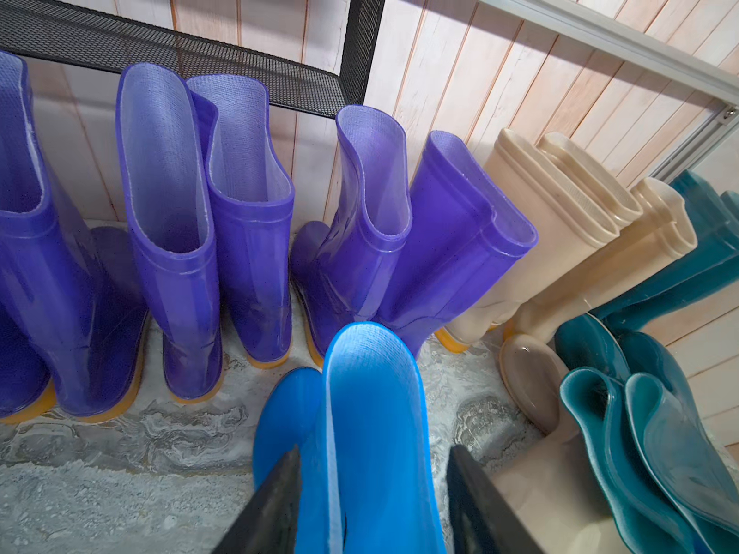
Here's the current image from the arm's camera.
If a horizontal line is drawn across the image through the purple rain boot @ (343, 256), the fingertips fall below it.
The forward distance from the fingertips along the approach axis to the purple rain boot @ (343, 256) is 170mm.
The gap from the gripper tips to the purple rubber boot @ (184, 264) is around 125mm.
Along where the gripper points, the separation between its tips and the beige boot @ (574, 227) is 225mm.
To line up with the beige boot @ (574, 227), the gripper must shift right.
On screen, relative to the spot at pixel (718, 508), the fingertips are higher.
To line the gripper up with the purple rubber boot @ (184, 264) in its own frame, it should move 94mm to the left and 27mm up.
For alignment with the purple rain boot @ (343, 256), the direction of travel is left.
